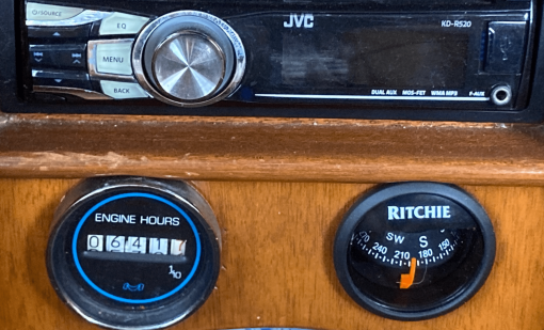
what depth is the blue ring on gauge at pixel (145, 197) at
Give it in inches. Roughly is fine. Maybe 13 inches.
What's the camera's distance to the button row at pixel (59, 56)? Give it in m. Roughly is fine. I'd estimate 0.33 meters.
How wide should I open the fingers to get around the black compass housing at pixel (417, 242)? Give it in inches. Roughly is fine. Probably around 2 inches.
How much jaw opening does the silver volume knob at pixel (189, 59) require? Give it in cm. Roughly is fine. That'd be about 4 centimeters.
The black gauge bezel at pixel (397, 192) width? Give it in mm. I'd estimate 56 millimeters.
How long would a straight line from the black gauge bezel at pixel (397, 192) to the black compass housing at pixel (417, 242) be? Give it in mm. approx 28 millimeters
